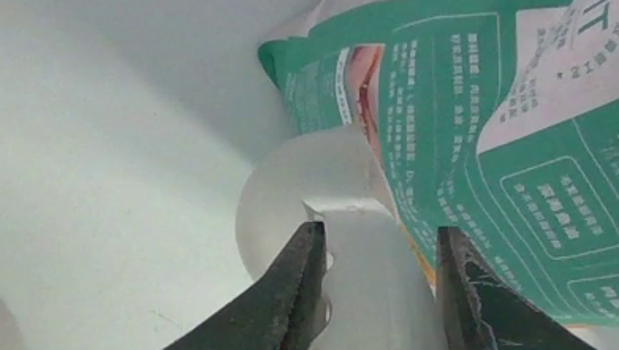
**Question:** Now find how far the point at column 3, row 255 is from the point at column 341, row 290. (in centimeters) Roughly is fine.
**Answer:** 25

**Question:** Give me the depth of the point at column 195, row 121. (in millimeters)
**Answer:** 380

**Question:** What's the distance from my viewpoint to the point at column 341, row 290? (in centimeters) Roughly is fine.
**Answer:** 12

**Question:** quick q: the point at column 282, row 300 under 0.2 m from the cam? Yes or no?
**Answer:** Yes.

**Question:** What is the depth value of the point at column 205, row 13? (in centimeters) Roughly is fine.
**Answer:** 39

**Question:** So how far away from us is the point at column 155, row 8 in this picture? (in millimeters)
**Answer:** 381

